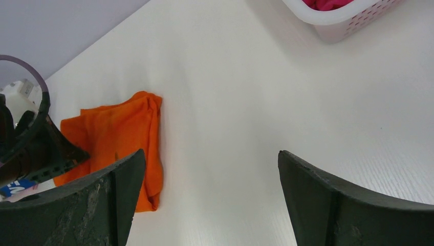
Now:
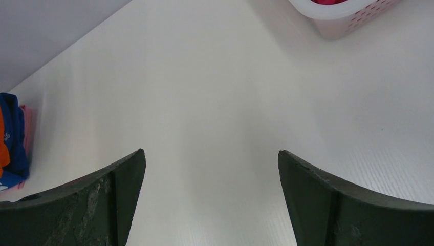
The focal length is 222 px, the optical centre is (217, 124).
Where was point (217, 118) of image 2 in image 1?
[222, 120]
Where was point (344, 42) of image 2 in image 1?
[343, 45]
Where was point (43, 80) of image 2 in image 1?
[56, 86]
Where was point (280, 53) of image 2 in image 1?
[282, 57]
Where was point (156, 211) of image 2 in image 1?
[165, 210]
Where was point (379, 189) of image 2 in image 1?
[379, 186]
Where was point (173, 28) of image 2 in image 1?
[180, 35]
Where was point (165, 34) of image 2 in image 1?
[172, 40]
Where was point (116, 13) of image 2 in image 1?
[125, 21]
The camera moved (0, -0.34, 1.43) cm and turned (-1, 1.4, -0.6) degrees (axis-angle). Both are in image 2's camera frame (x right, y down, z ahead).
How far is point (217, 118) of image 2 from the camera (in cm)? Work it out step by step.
Same point in image 1: (222, 120)
Lens distortion: small
With the camera's turn undone = (222, 120) rotated by (1, -1.4, 0.6) degrees = (217, 116)
Disparity in y = 116 - 118 = -2 px, too small to triangulate
Depth by eye ~ 33.5 cm
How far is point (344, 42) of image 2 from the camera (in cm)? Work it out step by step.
Same point in image 1: (343, 45)
Lens distortion: small
With the camera's turn undone = (343, 45) rotated by (1, -1.4, 0.6) degrees = (338, 43)
Disparity in x = 338 - 344 = -6 px, too small to triangulate
Depth by eye ~ 28.3 cm
